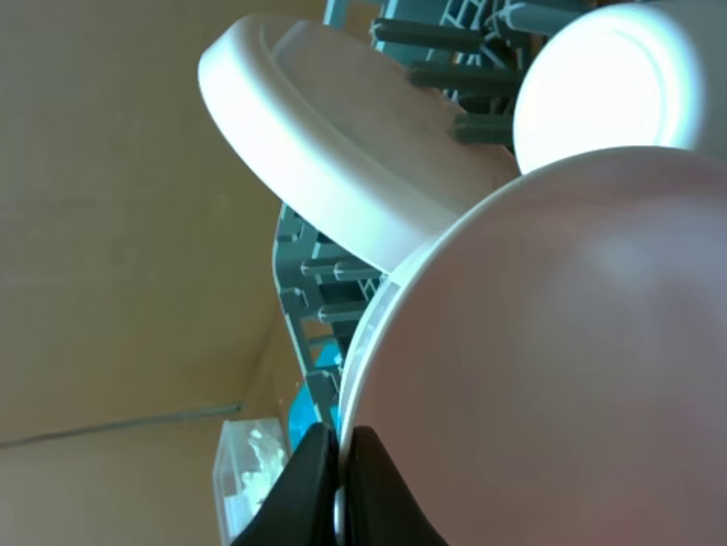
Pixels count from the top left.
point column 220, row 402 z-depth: 47 in.
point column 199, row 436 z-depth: 50 in.
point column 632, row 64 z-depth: 5 in.
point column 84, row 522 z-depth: 42 in.
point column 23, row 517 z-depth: 41 in.
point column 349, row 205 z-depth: 6 in.
